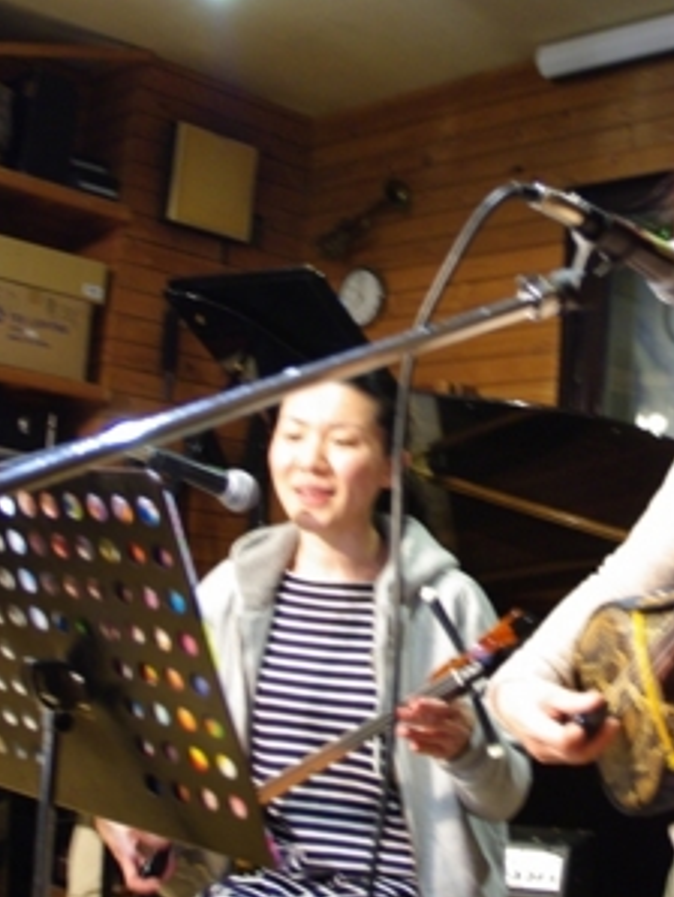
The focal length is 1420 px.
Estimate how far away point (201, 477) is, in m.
1.764
